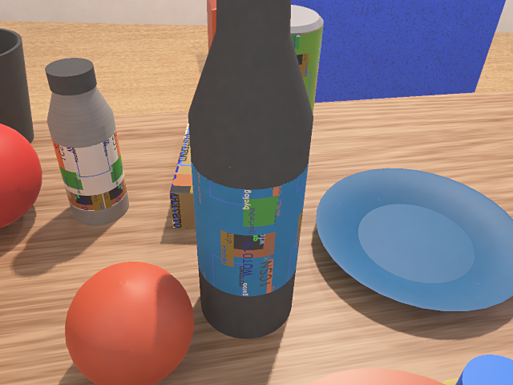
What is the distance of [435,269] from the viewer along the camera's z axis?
1.093ft

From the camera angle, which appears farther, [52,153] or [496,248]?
[52,153]

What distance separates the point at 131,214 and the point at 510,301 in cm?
28.1

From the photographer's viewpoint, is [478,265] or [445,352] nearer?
[445,352]

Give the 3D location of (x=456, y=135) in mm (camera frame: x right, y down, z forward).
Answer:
(206, -59, 488)

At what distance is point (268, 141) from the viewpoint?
0.204 metres

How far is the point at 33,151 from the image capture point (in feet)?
1.150

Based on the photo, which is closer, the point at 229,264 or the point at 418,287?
the point at 229,264

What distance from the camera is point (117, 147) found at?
0.345 metres

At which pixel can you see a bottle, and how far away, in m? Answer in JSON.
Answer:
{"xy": [86, 143], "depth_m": 0.320}

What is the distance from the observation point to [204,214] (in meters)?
0.240

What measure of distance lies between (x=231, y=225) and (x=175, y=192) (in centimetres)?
12.0

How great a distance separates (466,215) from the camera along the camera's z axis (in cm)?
37.3

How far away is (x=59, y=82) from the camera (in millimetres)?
299

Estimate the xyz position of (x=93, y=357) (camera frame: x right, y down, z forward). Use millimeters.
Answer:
(-77, 78, 224)

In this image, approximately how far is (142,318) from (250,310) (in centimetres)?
6.9

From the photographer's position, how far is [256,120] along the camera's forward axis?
20.0 centimetres

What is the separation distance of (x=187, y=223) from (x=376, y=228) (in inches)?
5.71
